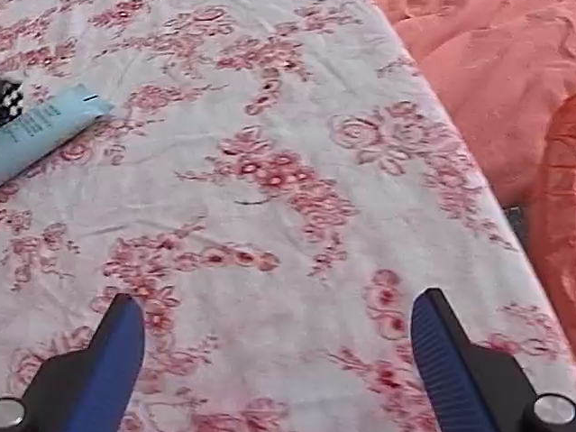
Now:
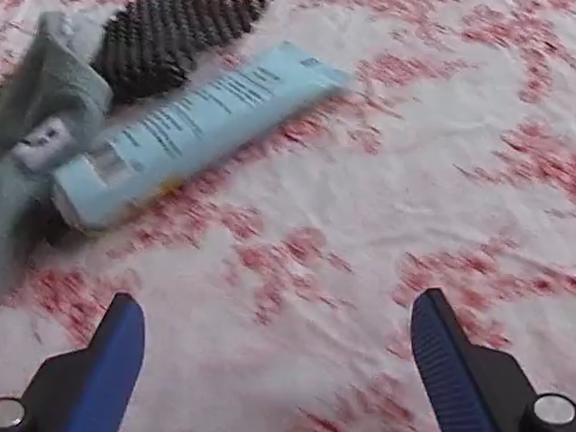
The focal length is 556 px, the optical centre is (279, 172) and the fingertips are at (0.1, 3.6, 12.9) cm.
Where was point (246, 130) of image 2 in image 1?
[30, 153]
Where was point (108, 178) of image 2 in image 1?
out of view
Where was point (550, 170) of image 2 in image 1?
[249, 168]
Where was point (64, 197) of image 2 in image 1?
out of view
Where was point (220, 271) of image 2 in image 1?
out of view
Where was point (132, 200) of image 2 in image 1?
out of view
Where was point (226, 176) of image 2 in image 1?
[16, 188]
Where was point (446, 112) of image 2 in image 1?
[181, 128]
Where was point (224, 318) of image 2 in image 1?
out of view
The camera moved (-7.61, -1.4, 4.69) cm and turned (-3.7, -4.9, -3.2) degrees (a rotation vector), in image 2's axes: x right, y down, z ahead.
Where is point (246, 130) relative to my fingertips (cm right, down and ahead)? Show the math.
In image 1: (30, 153)
Lens distortion: too large to triangulate
Estimated depth: about 18.1 cm
Right of the camera = (x - centre x) * depth / focal length = (246 - 279) * 18.1 / 556 = -1.1 cm
Down from the camera = (y - centre y) * depth / focal length = (130 - 172) * 18.1 / 556 = -1.4 cm
From the fingertips = (right, down, depth) - fingertips = (-1.1, -1.4, 18.1) - (0.1, 3.6, 12.9) = (-1.2, -5.0, 5.2) cm
Between the fingers? no
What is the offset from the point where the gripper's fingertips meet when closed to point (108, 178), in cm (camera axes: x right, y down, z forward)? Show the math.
In image 1: out of view, so can't triangulate
Estimated depth: about 16.3 cm
Right of the camera: about -5.2 cm
Down from the camera: about 0.2 cm
From the fingertips = (right, down, depth) - fingertips = (-5.2, 0.2, 16.3) - (0.1, 3.6, 12.9) = (-5.3, -3.4, 3.4) cm
Between the fingers? no
